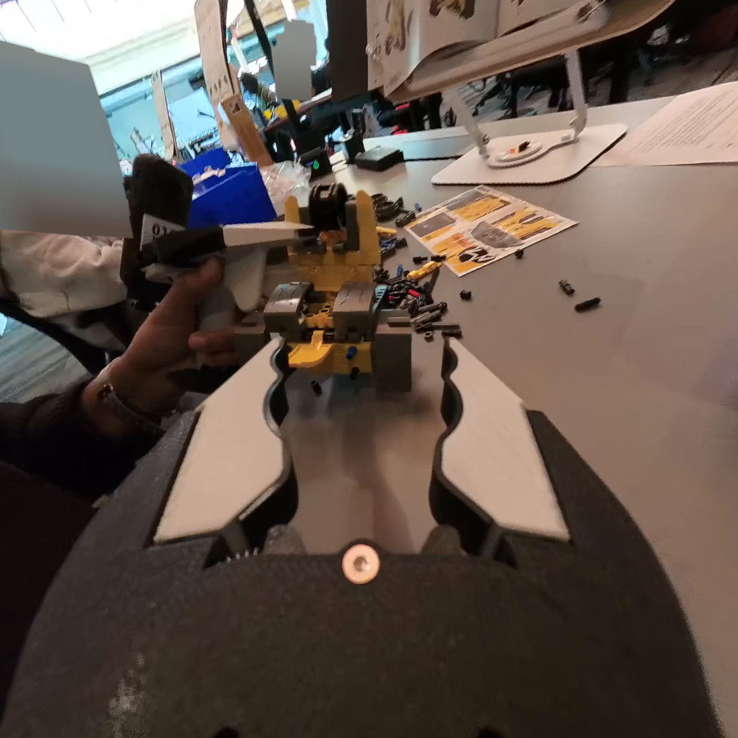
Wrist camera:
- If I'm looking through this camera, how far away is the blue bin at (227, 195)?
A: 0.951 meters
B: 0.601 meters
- B
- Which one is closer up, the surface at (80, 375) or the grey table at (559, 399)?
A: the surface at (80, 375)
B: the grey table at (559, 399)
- B
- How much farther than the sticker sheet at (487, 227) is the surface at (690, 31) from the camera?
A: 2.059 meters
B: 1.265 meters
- A
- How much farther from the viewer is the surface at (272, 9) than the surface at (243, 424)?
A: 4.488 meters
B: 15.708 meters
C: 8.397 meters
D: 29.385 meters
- A
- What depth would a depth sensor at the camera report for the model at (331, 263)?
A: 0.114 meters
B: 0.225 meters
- B
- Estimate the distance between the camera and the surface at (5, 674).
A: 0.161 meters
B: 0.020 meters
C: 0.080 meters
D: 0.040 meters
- A
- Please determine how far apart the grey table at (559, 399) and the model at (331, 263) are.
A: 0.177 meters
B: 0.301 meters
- A
